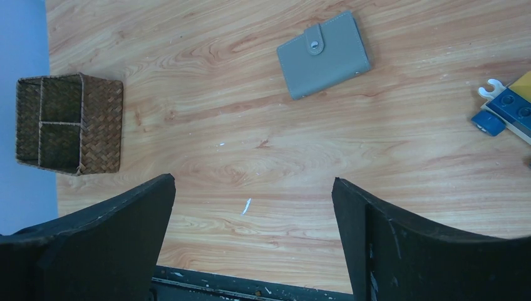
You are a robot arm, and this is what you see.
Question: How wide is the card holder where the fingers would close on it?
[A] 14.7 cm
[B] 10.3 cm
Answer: [B]

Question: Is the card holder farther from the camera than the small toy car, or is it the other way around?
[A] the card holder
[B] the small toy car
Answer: [A]

